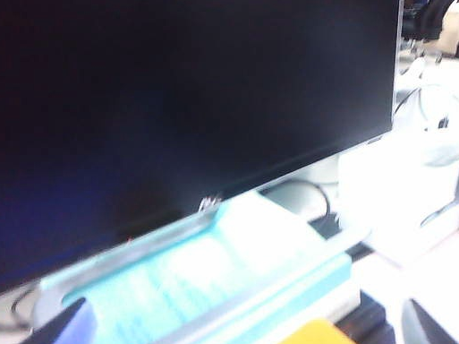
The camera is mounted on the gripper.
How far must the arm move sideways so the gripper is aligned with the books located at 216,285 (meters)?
Left by 0.057 m.

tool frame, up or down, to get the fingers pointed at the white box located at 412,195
Down.

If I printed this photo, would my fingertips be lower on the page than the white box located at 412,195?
Yes.

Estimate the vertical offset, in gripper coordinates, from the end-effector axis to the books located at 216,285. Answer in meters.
Down by 0.224 m.

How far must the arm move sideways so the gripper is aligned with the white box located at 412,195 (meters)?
Right by 0.159 m.

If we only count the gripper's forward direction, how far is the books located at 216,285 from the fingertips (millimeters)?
204 mm.

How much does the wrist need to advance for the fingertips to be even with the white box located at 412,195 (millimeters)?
335 mm.

